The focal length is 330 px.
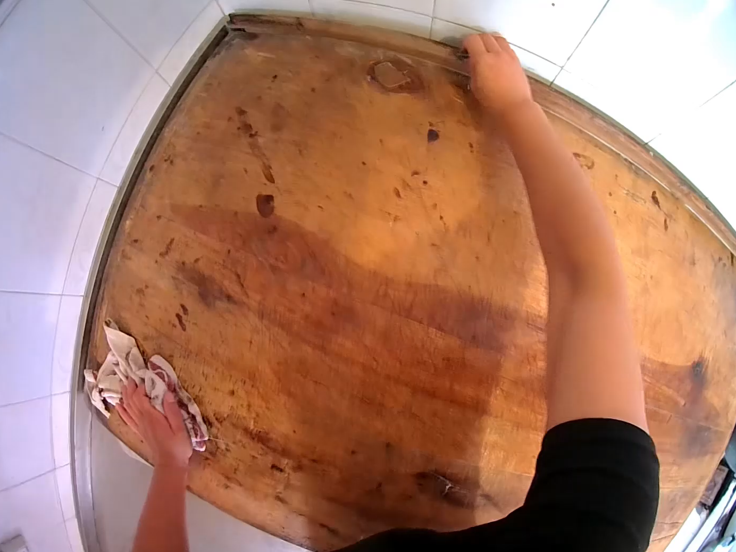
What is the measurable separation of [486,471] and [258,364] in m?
0.348

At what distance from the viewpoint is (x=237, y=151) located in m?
0.423

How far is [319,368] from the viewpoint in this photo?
1.289ft

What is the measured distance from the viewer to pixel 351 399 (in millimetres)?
389

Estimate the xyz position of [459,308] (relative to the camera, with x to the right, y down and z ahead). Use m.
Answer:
(0.114, 0.040, 0.393)

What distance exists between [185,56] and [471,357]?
26.60 inches

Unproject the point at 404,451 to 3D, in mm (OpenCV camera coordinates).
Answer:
(49, 229, 380)

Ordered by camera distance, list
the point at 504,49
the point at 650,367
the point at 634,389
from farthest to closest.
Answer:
the point at 650,367
the point at 504,49
the point at 634,389

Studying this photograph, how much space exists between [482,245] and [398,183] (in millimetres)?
133

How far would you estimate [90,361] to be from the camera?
0.398 metres

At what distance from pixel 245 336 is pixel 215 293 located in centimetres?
7.3

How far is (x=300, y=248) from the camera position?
408 millimetres

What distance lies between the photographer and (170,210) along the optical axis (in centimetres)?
41.8

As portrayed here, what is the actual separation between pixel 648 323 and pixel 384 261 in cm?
44.7

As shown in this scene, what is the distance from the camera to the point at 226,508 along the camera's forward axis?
0.380m

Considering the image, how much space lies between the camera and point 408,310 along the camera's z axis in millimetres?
394

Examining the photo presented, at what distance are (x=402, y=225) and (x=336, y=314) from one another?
0.448ft

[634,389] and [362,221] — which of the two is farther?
[362,221]

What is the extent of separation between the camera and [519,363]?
0.383 metres

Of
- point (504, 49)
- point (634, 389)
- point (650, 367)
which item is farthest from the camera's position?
point (650, 367)

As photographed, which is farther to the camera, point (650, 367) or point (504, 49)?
point (650, 367)

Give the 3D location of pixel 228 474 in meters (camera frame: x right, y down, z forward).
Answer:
(-0.202, 0.292, 0.382)

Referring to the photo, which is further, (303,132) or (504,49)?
(303,132)
